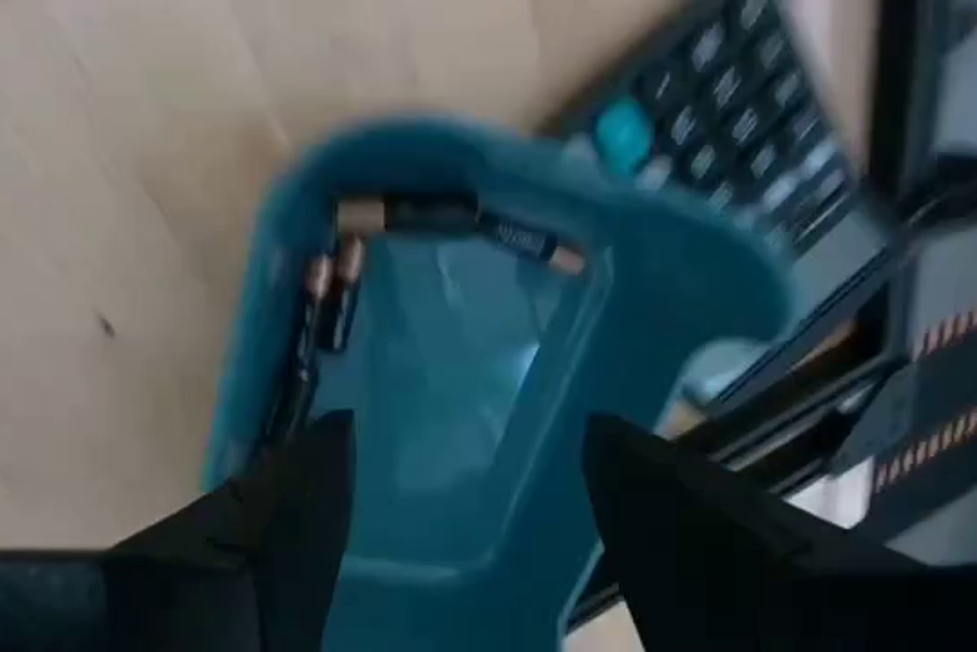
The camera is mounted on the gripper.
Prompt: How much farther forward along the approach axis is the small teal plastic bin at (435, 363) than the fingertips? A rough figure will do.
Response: 11 cm.

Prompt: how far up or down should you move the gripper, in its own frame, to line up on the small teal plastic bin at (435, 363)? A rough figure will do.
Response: Down: 4 cm.

